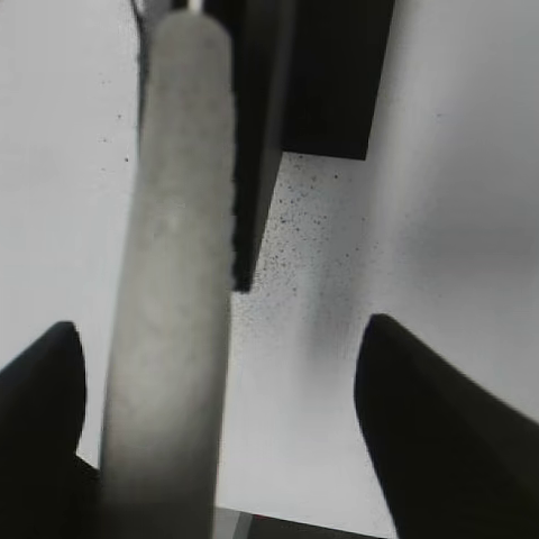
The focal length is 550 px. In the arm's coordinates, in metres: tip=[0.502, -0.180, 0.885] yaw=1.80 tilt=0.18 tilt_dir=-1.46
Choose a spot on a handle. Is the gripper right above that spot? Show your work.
Handle: at (172, 304)
Going straight down, the gripper lands at: (222, 364)
Offset right in the picture ≈ -0.001 m
Offset up in the picture ≈ 0.035 m
Picture right, in the arm's axes = (cos(yaw), sin(yaw)) = (cos(1.80), sin(1.80)) = (-0.227, 0.974)
Picture up, in the arm's axes = (-sin(yaw), cos(yaw)) = (-0.974, -0.227)
Move = offset right × picture right + offset up × picture up = -0.001 × (-0.227, 0.974) + 0.035 × (-0.974, -0.227) = (-0.034, -0.009) m
New position = tip + move = (0.502, -0.180) + (-0.034, -0.009) = (0.468, -0.189) m
Length of the move = √((-0.034)² + (-0.009)²) = 0.035 m
Lined up (within 0.02 m)? 0.035 ≥ 0.02, so no
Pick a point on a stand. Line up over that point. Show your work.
Stand: at (329, 90)
Going straight down, the gripper lands at: (222, 364)
Offset right in the picture ≈ 0.021 m
Offset up in the picture ≈ 0.046 m
Picture right, in the arm's axes = (cos(yaw), sin(yaw)) = (cos(1.80), sin(1.80)) = (-0.227, 0.974)
Picture up, in the arm's axes = (-sin(yaw), cos(yaw)) = (-0.974, -0.227)
Move = offset right × picture right + offset up × picture up = 0.021 × (-0.227, 0.974) + 0.046 × (-0.974, -0.227) = (-0.050, 0.010) m
New position = tip + move = (0.502, -0.180) + (-0.050, 0.010) = (0.452, -0.170) m
Length of the move = √((-0.050)² + 0.010²) = 0.051 m
Already lined up (within 0.02 m)? 0.051 ≥ 0.02, so no
